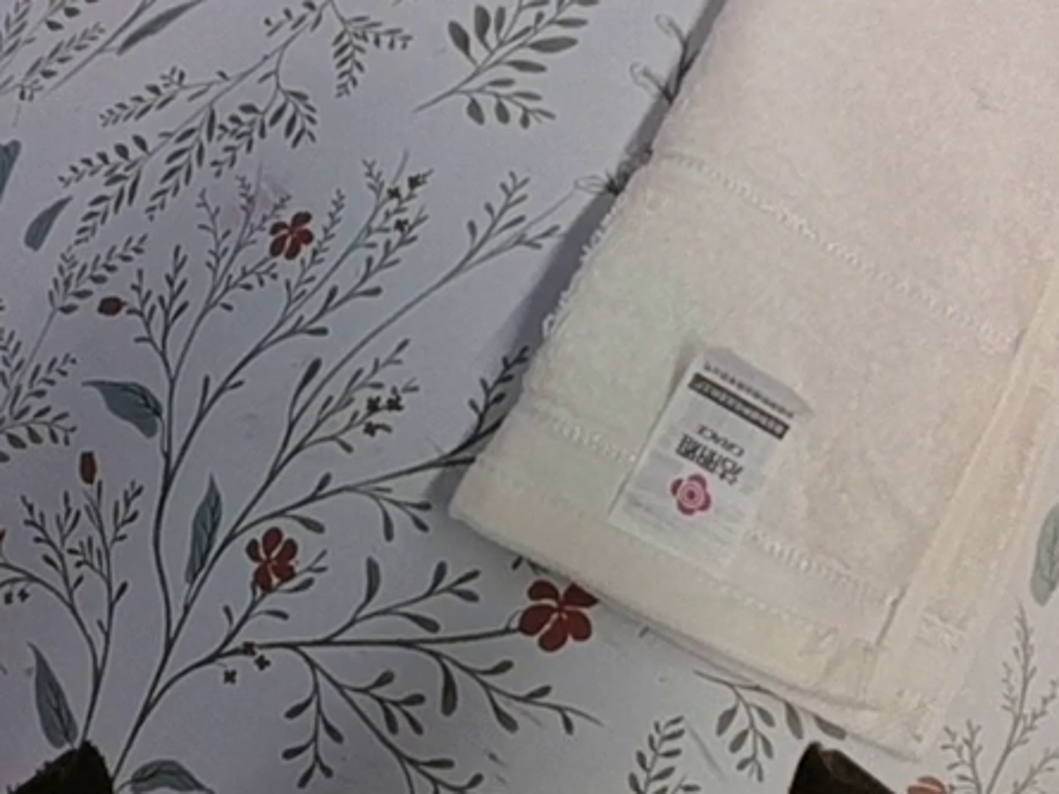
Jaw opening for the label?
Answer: That'd be about 30mm.
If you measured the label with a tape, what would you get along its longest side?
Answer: About 48mm, I think.
